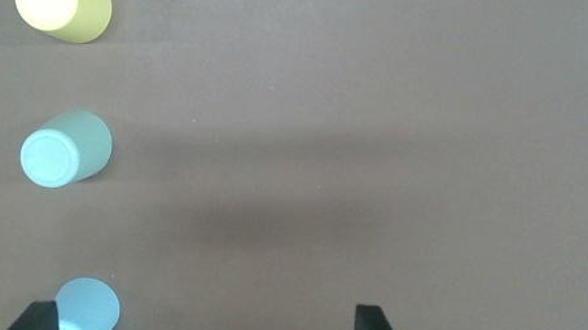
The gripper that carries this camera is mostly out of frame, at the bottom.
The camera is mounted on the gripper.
Is the blue cup @ (70, 148) within a radius of 70 centimetres around the gripper fingertips? Answer: yes
